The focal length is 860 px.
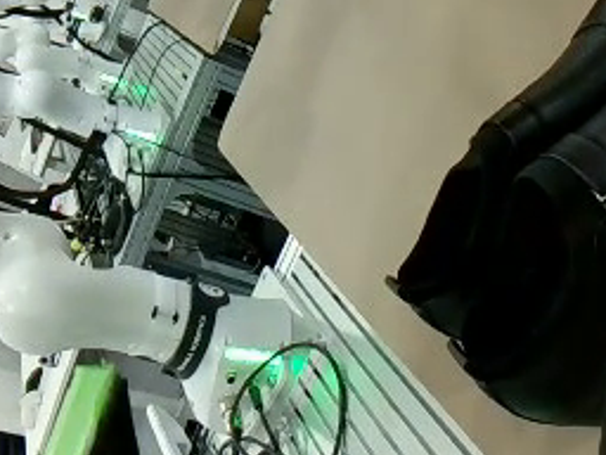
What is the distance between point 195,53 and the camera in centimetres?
202.7

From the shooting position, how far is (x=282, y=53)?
1113 mm

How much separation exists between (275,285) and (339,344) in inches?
8.58

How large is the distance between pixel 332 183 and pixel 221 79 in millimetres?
1164

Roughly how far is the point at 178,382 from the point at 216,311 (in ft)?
0.621

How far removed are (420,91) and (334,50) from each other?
22.5 centimetres

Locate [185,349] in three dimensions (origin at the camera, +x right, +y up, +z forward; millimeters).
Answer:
(-149, -156, 1076)

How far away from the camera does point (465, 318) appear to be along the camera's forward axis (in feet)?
1.466

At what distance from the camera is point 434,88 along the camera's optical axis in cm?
73.8

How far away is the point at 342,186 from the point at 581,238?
0.449 metres

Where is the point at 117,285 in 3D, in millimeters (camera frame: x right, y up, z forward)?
(-224, -72, 1022)

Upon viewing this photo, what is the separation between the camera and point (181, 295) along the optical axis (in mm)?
1075

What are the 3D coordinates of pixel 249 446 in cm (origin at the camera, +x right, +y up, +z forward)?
(-6.9, -28.1, 107.7)

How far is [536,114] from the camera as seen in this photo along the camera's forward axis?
18.73 inches

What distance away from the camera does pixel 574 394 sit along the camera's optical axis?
0.423 meters

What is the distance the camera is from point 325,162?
891 millimetres

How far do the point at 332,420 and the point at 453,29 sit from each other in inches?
18.80

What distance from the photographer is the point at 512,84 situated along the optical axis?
2.085 feet
